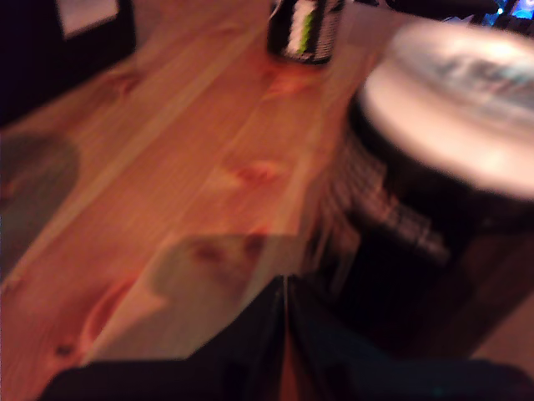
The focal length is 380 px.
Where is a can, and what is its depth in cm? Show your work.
Location: (303, 25)
Edges: (268, 24), (336, 33)
Apparent size = sqrt((336 - 268)**2 + (33 - 24)**2) = 69 px
Actual size ~ 6.2 cm
Depth = focal length * actual size / apparent size = 380 * 6.2 / 69 = 34.1 cm
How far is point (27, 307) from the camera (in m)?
0.149
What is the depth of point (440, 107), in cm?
7.0
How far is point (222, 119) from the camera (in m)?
0.275
